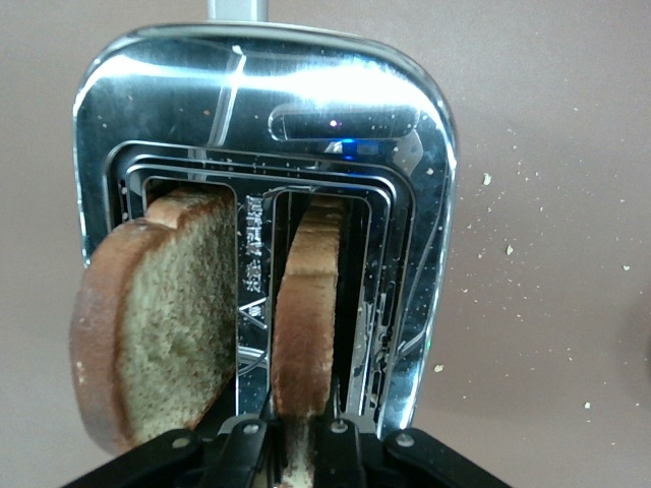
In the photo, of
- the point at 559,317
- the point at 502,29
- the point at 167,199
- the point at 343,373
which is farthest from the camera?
the point at 559,317

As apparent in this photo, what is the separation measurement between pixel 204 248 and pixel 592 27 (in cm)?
30.1

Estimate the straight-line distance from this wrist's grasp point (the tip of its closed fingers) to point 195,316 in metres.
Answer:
0.06

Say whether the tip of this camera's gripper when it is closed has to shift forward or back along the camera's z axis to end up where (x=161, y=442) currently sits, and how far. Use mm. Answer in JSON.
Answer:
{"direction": "back", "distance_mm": 56}

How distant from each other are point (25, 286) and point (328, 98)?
1.312 ft

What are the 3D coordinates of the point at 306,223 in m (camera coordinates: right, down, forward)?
(-0.009, -0.010, 0.161)

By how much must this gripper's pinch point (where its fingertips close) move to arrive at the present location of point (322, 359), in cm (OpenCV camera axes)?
(0.9, -2.7, -4.1)

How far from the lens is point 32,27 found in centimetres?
30.0

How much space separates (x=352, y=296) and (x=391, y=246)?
0.097 feet

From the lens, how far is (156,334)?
0.465ft

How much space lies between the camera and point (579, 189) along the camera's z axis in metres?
0.31

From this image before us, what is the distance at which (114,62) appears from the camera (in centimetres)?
13.5

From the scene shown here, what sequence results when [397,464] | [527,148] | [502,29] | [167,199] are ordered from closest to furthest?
[397,464] → [167,199] → [502,29] → [527,148]

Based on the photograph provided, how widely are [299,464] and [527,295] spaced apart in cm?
28.5

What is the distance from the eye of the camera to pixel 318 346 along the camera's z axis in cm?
12.3

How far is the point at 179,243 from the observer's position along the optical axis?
0.479ft

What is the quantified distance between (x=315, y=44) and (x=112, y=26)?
0.825ft

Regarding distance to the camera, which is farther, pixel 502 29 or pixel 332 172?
pixel 502 29

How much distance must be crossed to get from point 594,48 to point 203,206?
294 millimetres

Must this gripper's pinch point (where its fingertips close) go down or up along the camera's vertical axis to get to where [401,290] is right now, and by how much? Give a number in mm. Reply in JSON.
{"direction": "up", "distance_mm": 46}

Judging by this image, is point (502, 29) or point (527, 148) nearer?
point (502, 29)

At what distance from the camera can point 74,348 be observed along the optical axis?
12.4 centimetres

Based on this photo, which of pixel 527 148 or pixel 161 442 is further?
pixel 527 148

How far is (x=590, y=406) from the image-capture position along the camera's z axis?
0.38m

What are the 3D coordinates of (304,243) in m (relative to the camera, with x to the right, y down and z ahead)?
(-0.009, -0.002, 0.150)

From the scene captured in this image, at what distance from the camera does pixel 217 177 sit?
14.6 cm

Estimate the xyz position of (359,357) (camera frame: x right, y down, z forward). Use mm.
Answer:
(13, 47, 169)
